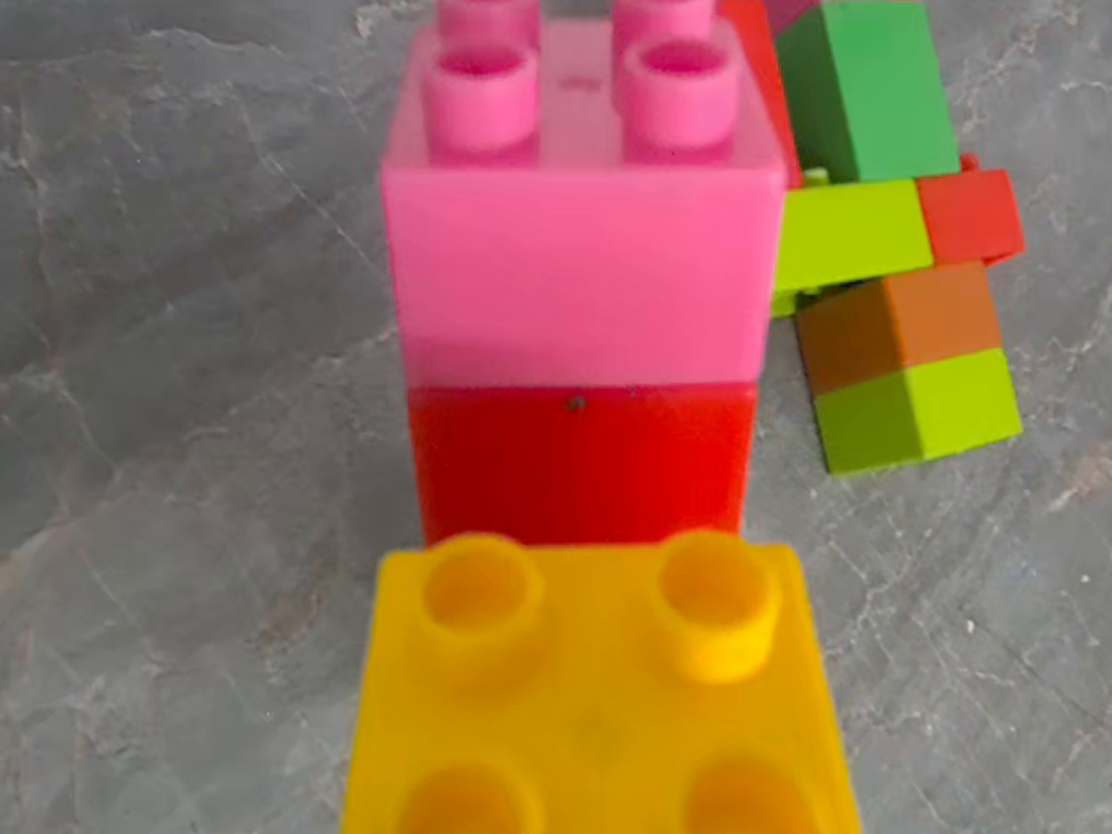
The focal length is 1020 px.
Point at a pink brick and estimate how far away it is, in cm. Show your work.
Position in the image: (585, 247)
Opposite edges: (384, 204), (783, 201)
Size in the image = sqrt((783 - 384)^2 + (204 - 201)^2) = 399 px
Real size: about 3.1 cm
Distance = focal length * real size / size in the image = 1020 * 3.1 / 399 = 7.9 cm
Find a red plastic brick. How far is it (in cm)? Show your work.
Position in the image: (555, 466)
Opposite edges: (416, 466), (747, 463)
Size in the image = sqrt((747 - 416)^2 + (466 - 463)^2) = 331 px
Real size: about 3.1 cm
Distance = focal length * real size / size in the image = 1020 * 3.1 / 331 = 9.6 cm
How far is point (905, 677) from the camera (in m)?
0.250
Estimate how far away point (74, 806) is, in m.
0.166
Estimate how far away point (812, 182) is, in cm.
21.8
